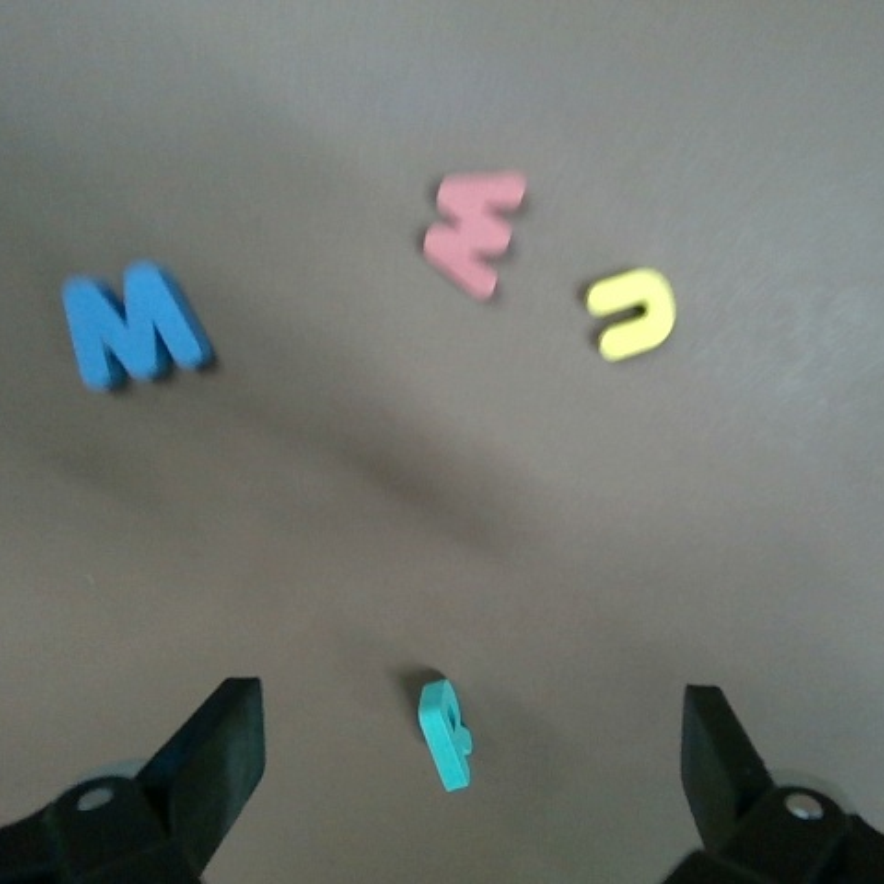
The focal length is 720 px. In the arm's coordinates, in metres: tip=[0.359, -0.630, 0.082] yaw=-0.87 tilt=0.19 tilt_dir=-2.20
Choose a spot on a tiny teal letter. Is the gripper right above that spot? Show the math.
Tiny teal letter: at (444, 730)
Spot straight below the gripper: (477, 564)
Error right in the image ≈ -0.013 m
Error up in the image ≈ -0.051 m
Image right, in the arm's axes = (cos(yaw), sin(yaw)) = (cos(-0.87), sin(-0.87)) = (0.645, -0.764)
Image up, in the arm's axes = (-sin(yaw), cos(yaw)) = (0.764, 0.645)
Move = error right × image right + error up × image up = -0.013 × (0.645, -0.764) + (-0.051) × (0.764, 0.645) = (-0.047, -0.023) m
Goal = tip + move = (0.359, -0.630) + (-0.047, -0.023) = (0.312, -0.653) m
Distance to move = √((-0.047)² + (-0.023)²) = 0.052 m
Lined up (within 0.02 m)? 0.052 ≥ 0.02, so no
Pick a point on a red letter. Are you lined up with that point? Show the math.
Red letter: at (476, 229)
Spot straight below the gripper: (477, 564)
Error right in the image ≈ 0.003 m
Error up in the image ≈ 0.110 m
Image right, in the arm's axes = (cos(yaw), sin(yaw)) = (cos(-0.87), sin(-0.87)) = (0.645, -0.764)
Image up, in the arm's axes = (-sin(yaw), cos(yaw)) = (0.764, 0.645)
Move = error right × image right + error up × image up = 0.003 × (0.645, -0.764) + 0.110 × (0.764, 0.645) = (0.086, 0.069) m
Goal = tip + move = (0.359, -0.630) + (0.086, 0.069) = (0.445, -0.561) m
Distance to move = √(0.086² + 0.069²) = 0.110 m
Lined up (within 0.02 m)? 0.110 ≥ 0.02, so no
